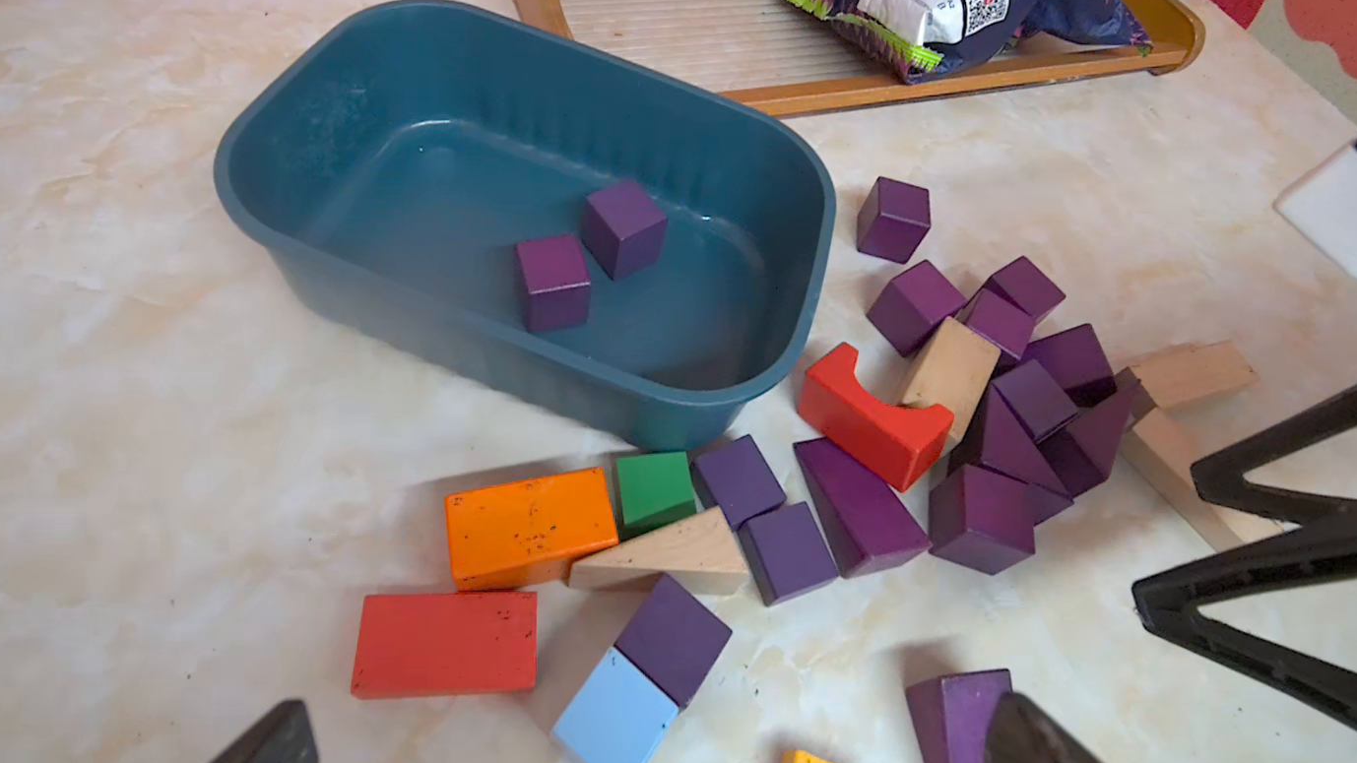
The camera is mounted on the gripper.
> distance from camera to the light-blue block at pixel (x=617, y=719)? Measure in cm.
Approximately 20.8 centimetres.
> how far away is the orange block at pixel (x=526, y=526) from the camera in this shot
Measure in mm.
The camera is 236 millimetres from the orange block at pixel (x=526, y=526).
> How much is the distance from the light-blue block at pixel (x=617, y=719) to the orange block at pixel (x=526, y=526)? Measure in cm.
The distance is about 6.6 centimetres.
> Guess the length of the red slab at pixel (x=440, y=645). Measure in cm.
Maybe 5.9 centimetres.
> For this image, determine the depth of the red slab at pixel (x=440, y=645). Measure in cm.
Roughly 22.5 centimetres.
